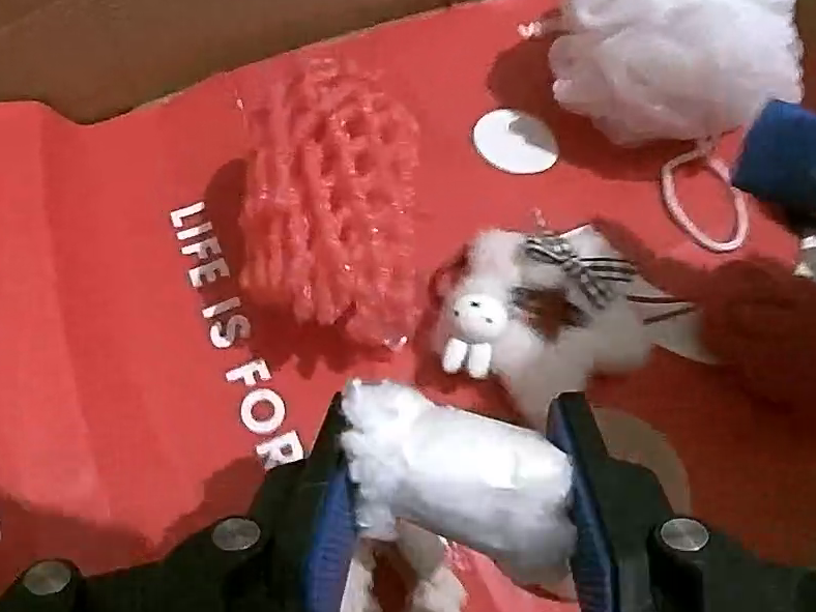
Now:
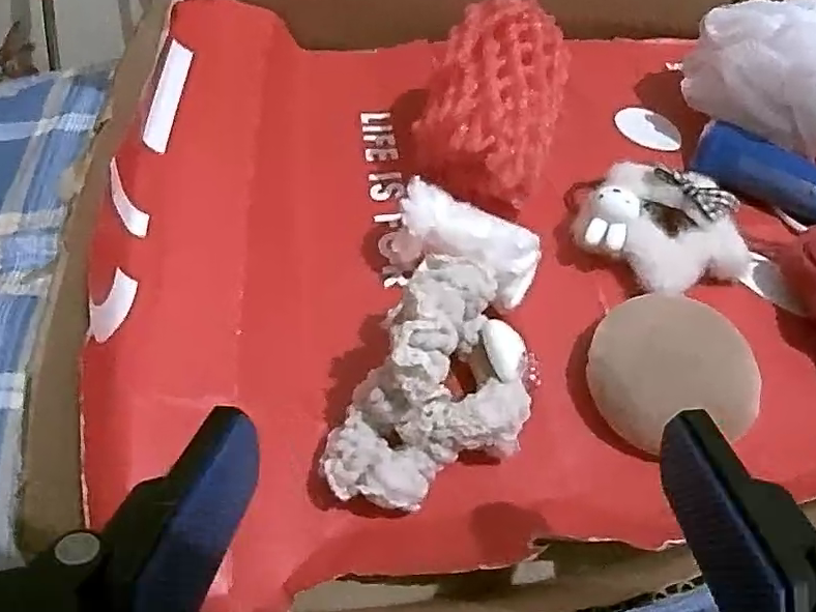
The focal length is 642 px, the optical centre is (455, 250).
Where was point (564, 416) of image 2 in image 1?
[499, 585]
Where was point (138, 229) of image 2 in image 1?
out of view
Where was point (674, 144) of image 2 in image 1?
[549, 158]
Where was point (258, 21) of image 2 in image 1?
[20, 122]
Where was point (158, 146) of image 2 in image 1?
out of view
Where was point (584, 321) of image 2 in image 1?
hidden
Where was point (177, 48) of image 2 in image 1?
out of view
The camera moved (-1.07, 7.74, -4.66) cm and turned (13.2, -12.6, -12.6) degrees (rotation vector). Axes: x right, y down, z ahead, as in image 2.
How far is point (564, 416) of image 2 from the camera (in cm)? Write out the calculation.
In image 1: (499, 585)
Lens distortion: too large to triangulate
Depth ≈ 17.3 cm
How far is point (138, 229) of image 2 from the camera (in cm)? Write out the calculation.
In image 1: out of view, so can't triangulate
Depth ≈ 16.7 cm
